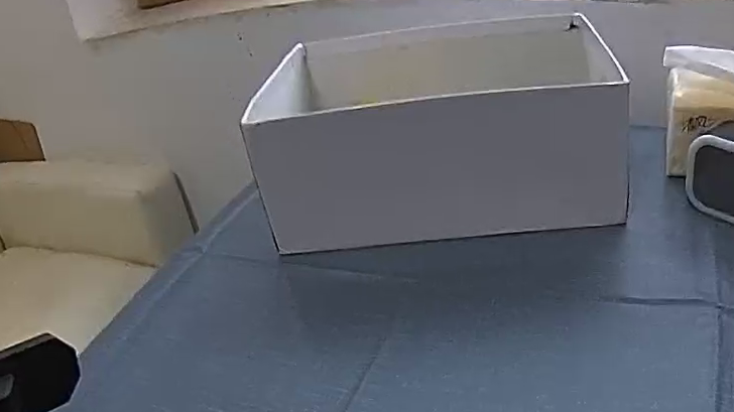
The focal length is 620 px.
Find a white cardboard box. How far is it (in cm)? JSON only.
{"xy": [498, 125], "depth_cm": 42.8}
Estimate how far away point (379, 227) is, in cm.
48.2
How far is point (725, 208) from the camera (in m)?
0.460
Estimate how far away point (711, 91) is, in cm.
47.8
